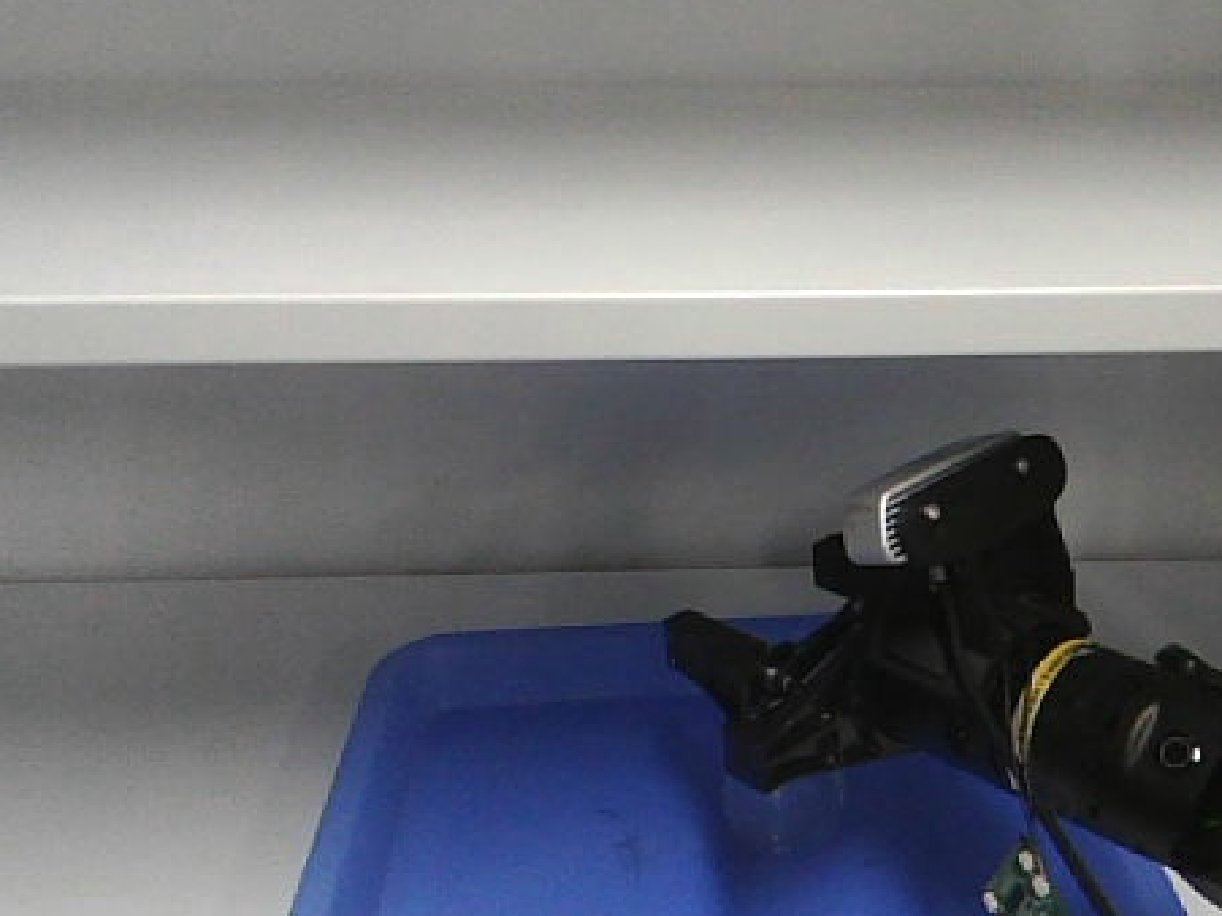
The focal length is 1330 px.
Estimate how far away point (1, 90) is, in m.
0.665
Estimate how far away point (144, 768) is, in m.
0.623
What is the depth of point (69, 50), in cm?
66.3
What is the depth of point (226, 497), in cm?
77.7
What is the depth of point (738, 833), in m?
0.577
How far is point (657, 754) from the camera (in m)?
0.631
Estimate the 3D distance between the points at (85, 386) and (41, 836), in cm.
27.6
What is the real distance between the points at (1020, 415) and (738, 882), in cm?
34.6
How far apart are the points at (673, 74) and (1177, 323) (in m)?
0.399
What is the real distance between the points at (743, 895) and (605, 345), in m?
0.273
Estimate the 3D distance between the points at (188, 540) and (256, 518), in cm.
4.4
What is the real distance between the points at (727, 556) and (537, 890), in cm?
29.9
